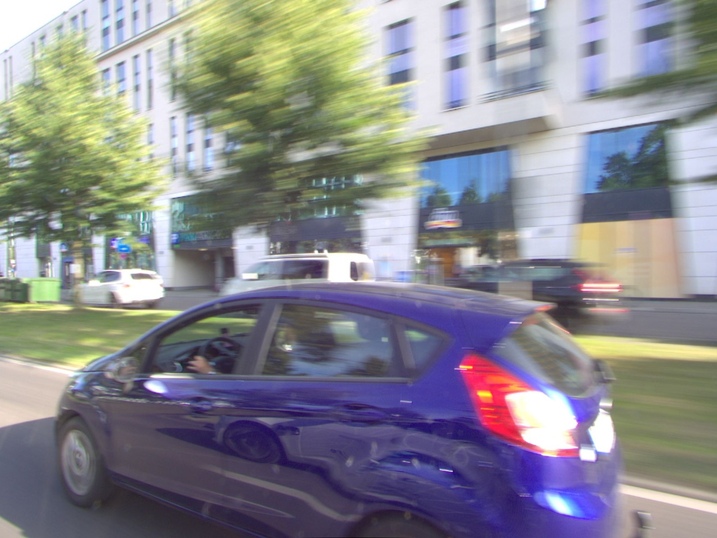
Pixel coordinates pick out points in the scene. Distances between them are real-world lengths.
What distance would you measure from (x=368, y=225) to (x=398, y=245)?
216 centimetres

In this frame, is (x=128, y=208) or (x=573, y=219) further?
(x=573, y=219)

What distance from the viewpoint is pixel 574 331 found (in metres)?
8.87

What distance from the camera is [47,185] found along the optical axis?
45.1 ft

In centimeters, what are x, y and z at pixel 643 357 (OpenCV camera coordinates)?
(438, 130, 681)

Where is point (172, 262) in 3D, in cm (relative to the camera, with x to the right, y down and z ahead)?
(-1465, -47, 3440)

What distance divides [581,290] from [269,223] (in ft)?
23.1

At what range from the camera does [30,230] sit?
15716 millimetres

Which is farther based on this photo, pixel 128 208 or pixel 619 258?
pixel 619 258

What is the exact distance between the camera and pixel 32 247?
46195mm

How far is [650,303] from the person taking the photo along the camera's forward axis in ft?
56.9

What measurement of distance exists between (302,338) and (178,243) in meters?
32.8

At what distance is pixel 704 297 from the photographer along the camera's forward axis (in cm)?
1687

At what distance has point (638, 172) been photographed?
18.1 meters

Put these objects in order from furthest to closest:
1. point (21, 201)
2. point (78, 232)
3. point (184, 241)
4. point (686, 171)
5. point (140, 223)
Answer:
point (140, 223) → point (184, 241) → point (686, 171) → point (78, 232) → point (21, 201)

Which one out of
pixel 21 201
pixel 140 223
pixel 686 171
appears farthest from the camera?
pixel 140 223

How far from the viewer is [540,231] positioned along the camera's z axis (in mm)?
19904

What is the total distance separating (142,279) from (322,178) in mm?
11221

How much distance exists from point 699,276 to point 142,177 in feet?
68.4

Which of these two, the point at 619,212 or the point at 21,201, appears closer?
the point at 21,201

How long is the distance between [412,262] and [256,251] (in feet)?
36.9

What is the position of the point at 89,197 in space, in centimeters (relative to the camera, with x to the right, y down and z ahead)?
(-1029, -263, 1674)

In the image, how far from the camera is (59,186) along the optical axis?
14.4 metres
